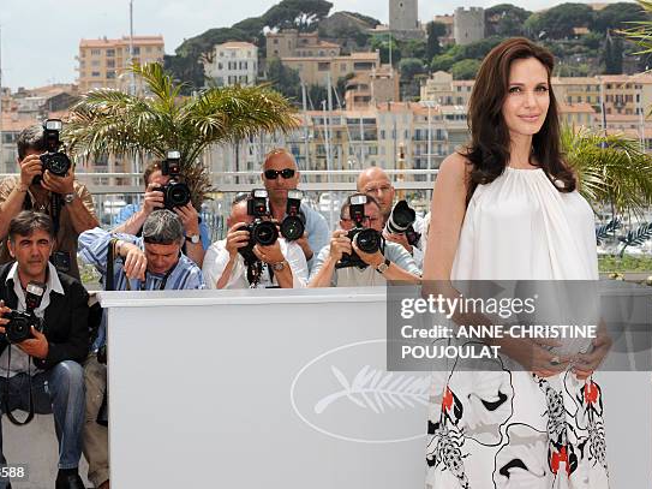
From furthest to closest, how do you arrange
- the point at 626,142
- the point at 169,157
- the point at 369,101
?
1. the point at 369,101
2. the point at 626,142
3. the point at 169,157

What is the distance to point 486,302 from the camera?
2603mm

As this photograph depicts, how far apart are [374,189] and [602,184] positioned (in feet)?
5.69

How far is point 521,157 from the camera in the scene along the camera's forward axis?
2.69 metres

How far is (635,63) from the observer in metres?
24.5

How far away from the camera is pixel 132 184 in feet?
22.4

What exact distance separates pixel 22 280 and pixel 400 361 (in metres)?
1.54

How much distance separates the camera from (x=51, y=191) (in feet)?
14.6

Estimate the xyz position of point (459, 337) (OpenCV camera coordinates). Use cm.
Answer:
(32, 22, 265)

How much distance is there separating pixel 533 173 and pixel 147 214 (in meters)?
2.24

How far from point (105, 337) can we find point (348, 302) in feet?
4.31

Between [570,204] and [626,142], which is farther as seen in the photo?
[626,142]

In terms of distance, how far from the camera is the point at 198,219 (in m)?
4.77

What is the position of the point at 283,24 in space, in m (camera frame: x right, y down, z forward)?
(-1.18, -6.19, 31.54)

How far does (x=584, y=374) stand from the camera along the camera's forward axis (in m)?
2.63

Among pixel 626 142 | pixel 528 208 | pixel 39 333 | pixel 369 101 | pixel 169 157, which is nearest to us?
pixel 528 208

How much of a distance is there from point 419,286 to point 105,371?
4.60 feet

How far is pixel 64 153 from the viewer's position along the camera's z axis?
4436 mm

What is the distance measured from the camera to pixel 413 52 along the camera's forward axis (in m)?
31.6

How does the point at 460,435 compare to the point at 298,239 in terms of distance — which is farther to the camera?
the point at 298,239

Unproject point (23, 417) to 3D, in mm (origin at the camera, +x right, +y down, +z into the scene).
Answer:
(-1095, 626, 4046)

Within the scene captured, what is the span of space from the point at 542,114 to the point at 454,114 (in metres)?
21.2

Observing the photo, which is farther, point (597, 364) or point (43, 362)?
point (43, 362)
